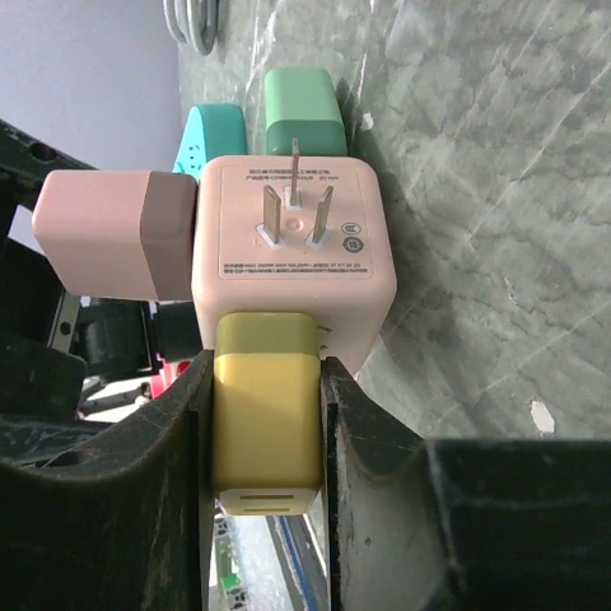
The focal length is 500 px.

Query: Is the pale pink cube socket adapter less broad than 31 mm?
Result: No
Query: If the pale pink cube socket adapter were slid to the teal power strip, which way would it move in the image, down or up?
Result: Up
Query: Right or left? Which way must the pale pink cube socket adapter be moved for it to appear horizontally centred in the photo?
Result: Right
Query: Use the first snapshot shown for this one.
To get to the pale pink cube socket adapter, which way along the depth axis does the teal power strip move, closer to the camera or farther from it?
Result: Closer
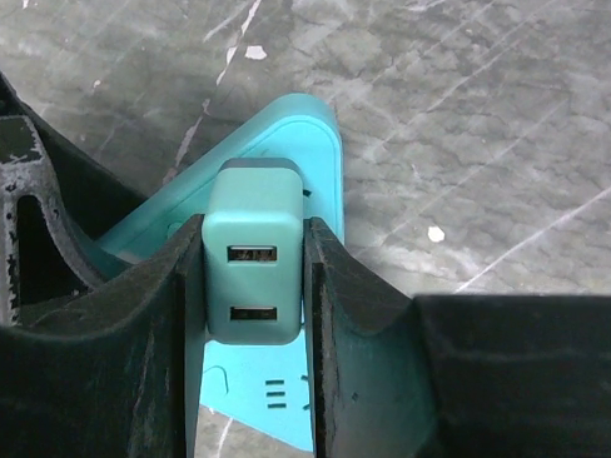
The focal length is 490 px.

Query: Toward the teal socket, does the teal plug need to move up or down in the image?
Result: Up
